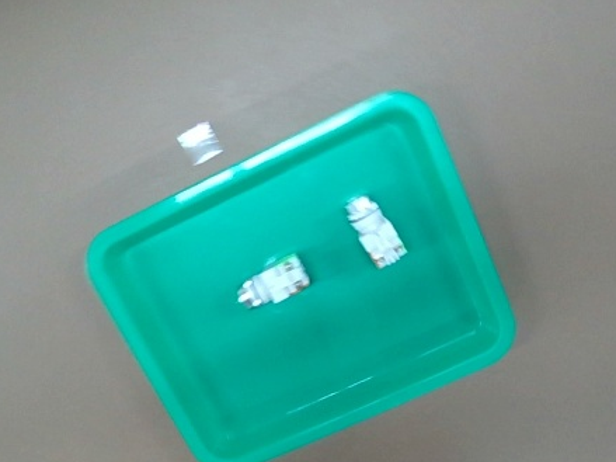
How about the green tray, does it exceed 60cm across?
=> no
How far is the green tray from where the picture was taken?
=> roughly 55.9cm
